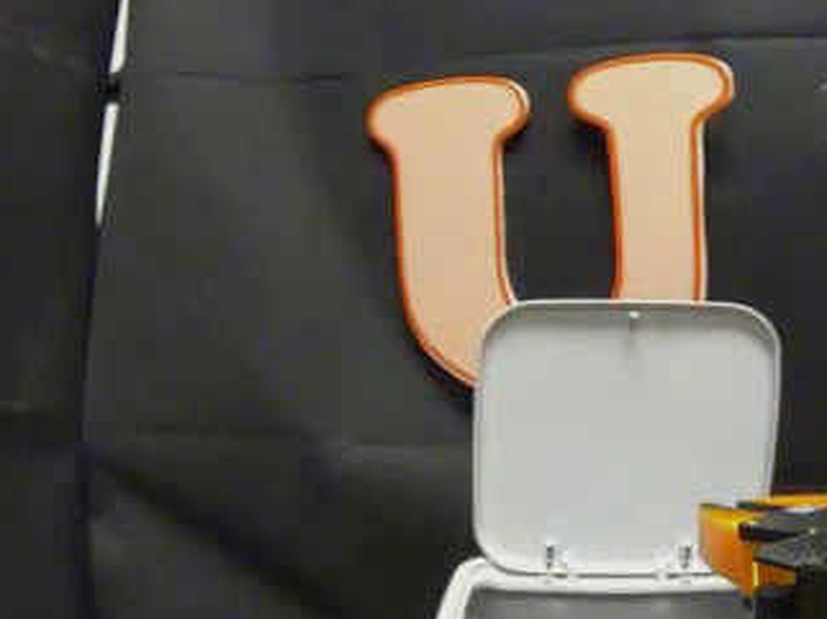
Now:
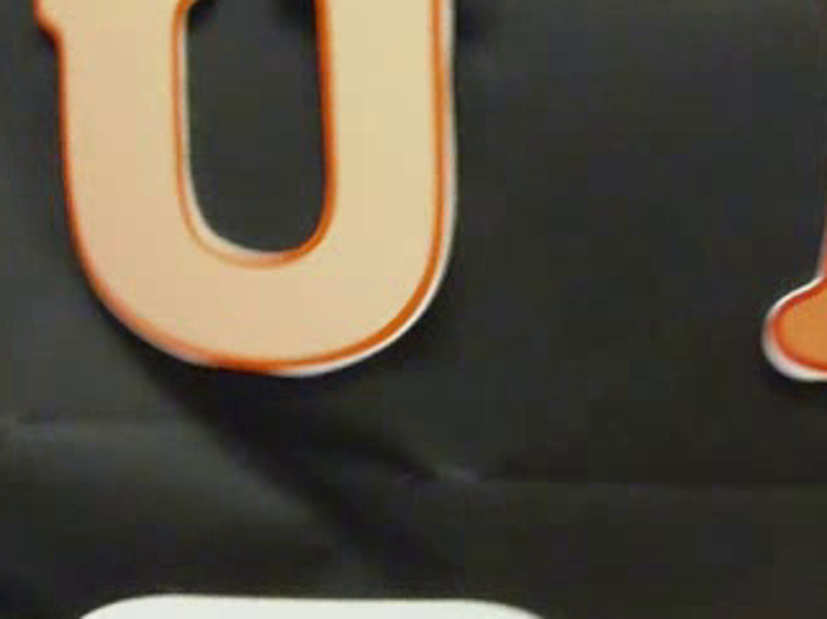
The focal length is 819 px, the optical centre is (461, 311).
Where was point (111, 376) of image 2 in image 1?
[431, 412]
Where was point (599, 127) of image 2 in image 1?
[811, 237]
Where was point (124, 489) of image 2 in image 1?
[435, 502]
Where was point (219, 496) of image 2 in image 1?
hidden
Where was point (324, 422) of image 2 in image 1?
hidden
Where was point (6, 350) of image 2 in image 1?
[335, 395]
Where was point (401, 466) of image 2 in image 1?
hidden
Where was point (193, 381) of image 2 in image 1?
hidden
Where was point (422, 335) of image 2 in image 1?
hidden
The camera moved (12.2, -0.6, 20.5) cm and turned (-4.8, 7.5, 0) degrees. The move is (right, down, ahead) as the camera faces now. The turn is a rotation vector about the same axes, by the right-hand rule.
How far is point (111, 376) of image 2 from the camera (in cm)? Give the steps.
Match in image 1: (431, 412)
Lens distortion: too large to triangulate
Depth ≈ 53.3 cm
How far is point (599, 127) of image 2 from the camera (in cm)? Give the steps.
Match in image 1: (811, 237)
Lens distortion: too large to triangulate
Depth ≈ 42.2 cm
